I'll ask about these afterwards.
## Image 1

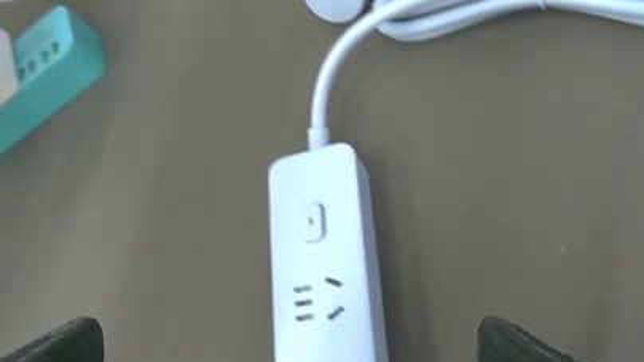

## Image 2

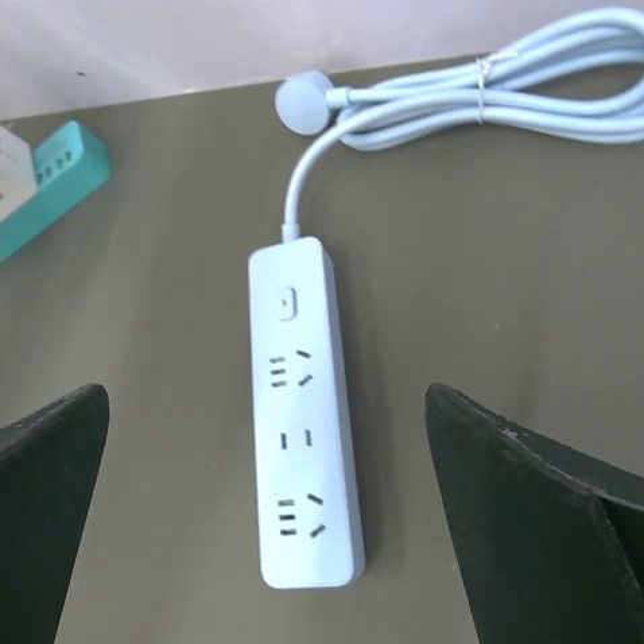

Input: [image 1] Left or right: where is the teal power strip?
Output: left
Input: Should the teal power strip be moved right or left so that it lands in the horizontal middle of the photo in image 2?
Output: right
